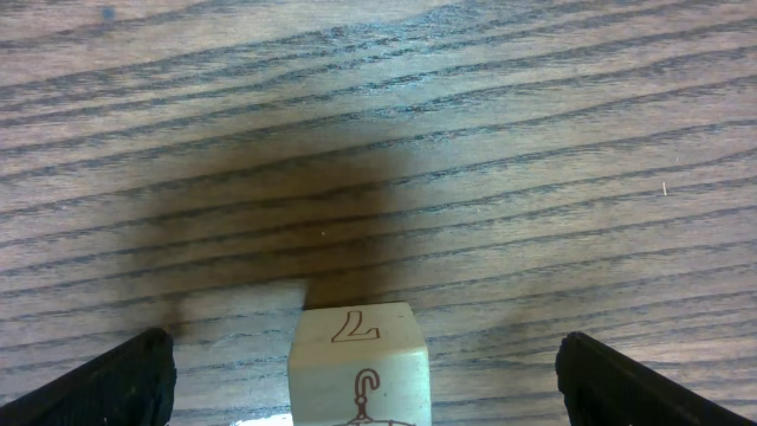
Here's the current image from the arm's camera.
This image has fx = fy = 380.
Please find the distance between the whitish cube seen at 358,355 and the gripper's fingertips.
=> Approximately 0.015 m.
